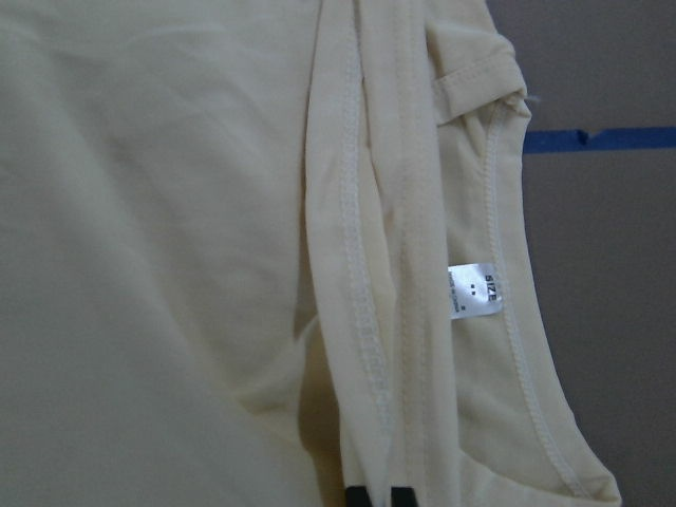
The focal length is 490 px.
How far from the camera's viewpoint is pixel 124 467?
16.7 centimetres

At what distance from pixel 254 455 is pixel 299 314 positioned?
0.171ft

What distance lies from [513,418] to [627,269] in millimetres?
82

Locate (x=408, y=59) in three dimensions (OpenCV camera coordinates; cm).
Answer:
(2.8, -7.9, 20.1)

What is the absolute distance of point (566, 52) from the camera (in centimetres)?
22.0

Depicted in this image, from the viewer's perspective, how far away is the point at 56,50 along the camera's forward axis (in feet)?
0.626

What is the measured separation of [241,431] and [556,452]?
120 millimetres

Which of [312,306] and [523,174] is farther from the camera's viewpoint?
[523,174]

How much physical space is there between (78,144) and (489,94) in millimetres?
167

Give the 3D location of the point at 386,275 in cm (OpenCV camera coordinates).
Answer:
(1.7, 0.9, 18.0)

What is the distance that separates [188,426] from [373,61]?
157 mm

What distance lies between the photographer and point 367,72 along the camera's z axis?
0.199 meters

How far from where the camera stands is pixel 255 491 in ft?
0.563

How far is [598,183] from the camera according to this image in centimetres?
21.2

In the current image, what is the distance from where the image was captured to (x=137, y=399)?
0.171m

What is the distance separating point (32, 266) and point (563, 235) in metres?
0.208

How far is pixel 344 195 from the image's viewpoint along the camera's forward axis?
185 mm

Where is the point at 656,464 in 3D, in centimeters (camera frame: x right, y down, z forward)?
(12.8, 8.6, 19.6)

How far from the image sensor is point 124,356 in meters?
0.172

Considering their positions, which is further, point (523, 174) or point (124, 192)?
point (523, 174)

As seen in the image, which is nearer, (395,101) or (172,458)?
(172,458)
